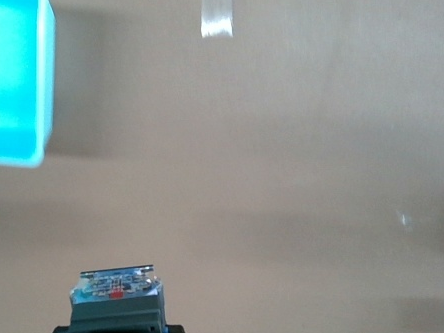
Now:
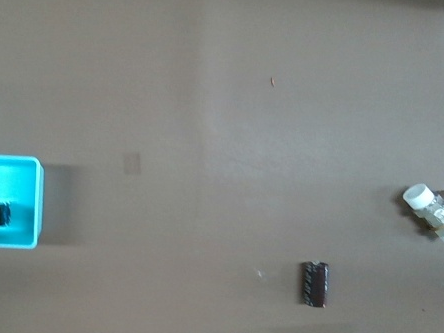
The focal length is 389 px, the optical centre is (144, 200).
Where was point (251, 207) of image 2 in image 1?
[416, 108]
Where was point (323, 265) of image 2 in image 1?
out of view
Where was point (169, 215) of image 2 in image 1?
[274, 115]
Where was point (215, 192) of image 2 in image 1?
[360, 77]
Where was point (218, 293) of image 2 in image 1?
[333, 246]
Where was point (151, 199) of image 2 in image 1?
[246, 84]
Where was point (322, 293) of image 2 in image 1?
out of view
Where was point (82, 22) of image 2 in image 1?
out of view
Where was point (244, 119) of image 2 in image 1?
out of view
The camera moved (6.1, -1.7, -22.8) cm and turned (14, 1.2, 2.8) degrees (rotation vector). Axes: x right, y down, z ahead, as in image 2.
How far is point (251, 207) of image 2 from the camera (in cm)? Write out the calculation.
Same point in image 1: (416, 108)
Lens distortion: small
Without the rotation = (416, 108) rotated by (-14, -1.2, -2.8) degrees = (394, 193)
Parallax in x = 394 - 251 = 143 px
Pixels from centre = 394 - 144 = 250 px
Depth = (focal length · move right - pixels from centre · move ahead) / parallax = (389 · 6.1 - 250 · (-22.8)) / 143 = (2372.9 - (-5700)) / 143 = 8072.9 / 143 = 56.5 cm
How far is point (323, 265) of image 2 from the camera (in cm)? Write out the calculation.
Same point in image 1: out of view, so can't triangulate
Depth by eye ≈ 55.9 cm
